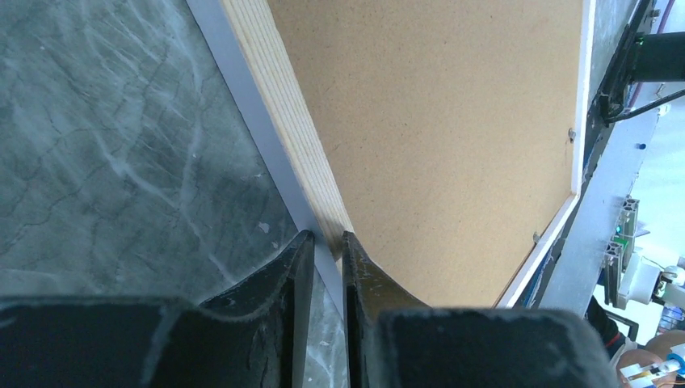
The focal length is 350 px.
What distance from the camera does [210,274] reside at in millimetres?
133

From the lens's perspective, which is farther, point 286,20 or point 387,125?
point 387,125

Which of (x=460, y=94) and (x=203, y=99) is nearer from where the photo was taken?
(x=203, y=99)

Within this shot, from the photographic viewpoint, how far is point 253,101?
117mm

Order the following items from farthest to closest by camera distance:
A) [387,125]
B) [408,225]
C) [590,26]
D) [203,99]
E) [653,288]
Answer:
[653,288] → [590,26] → [408,225] → [387,125] → [203,99]

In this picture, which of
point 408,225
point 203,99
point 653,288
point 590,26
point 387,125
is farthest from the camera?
point 653,288

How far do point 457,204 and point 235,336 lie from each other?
211 mm

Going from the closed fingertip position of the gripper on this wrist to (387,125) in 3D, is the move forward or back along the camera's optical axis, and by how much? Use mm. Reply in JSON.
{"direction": "forward", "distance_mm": 22}

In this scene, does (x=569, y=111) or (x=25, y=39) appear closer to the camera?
(x=25, y=39)

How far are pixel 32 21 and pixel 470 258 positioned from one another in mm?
267

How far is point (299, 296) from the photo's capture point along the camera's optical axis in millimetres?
95

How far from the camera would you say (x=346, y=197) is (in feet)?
0.534

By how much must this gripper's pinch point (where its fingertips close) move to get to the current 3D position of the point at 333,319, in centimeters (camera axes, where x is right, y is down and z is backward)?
(0.2, 4.9, -3.9)

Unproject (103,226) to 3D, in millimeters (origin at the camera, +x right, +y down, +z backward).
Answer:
(-73, 9, -105)

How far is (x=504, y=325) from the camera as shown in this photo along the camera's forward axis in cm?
3.2

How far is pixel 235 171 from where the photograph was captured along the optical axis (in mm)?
131

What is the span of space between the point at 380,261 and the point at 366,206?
0.119ft

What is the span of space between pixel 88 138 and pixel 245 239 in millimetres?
64

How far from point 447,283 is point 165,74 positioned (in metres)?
0.217

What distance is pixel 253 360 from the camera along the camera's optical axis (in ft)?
0.173

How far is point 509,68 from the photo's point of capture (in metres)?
0.240

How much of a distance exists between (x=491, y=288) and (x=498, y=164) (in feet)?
0.383

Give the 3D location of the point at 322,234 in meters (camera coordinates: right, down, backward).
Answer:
(-0.008, 0.015, -0.143)

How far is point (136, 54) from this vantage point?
0.333 ft

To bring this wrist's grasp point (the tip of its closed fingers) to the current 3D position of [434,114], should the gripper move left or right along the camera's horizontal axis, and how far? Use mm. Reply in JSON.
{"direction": "right", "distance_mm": 58}

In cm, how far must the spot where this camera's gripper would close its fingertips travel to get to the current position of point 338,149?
3.9

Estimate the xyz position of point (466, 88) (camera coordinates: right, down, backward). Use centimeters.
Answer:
(7.6, -6.5, -21.1)
